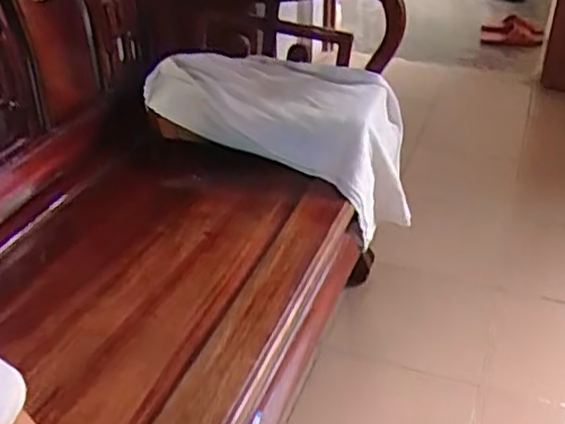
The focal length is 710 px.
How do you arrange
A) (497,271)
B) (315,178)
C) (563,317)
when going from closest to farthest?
(315,178) → (563,317) → (497,271)

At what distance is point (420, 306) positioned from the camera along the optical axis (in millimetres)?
1401

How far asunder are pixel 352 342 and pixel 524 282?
435 millimetres

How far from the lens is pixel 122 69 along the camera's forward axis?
1160 millimetres

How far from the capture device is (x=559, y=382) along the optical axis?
1255 millimetres

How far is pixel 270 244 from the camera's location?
3.292 feet

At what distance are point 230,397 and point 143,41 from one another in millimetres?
667

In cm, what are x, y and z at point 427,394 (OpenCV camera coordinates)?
(25.8, 32.3, 124.9)

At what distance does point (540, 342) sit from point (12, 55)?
41.60 inches

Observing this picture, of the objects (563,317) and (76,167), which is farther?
(563,317)

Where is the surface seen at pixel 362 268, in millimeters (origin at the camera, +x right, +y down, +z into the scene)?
(164, 117, 1448)

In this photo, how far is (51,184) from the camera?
3.525ft

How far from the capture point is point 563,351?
133.3 cm

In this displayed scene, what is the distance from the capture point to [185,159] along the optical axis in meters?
1.198

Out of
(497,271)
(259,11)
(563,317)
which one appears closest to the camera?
(259,11)

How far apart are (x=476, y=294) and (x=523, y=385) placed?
0.256m

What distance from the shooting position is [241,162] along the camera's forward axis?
3.851 ft

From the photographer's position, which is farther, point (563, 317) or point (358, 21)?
point (358, 21)

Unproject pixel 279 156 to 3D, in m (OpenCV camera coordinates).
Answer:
(-0.005, -0.088, 1.116)

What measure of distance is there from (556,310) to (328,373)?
0.489m

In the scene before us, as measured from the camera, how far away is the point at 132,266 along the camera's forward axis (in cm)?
97.2

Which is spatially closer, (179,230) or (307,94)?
(179,230)

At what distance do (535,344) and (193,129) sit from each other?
2.550 ft
